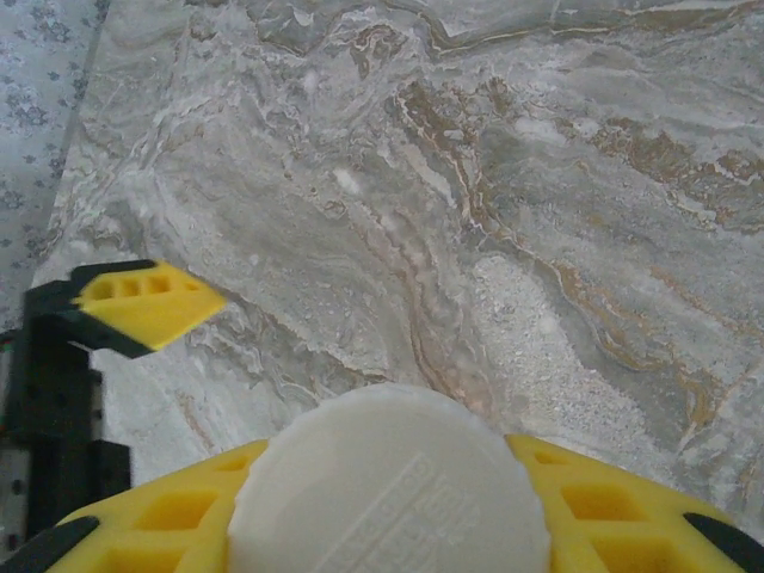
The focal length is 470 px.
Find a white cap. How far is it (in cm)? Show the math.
Location: (388, 478)
Edge pixels: (248, 478), (528, 478)
Size in pixels = 528 - 248 = 280 px
Actual size ≈ 3.6 cm
Distance from the camera = focal length * actual size / size in pixels = 470 * 3.6 / 280 = 6.0 cm
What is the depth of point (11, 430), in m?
0.186
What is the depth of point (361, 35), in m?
0.409
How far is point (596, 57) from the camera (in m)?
0.316
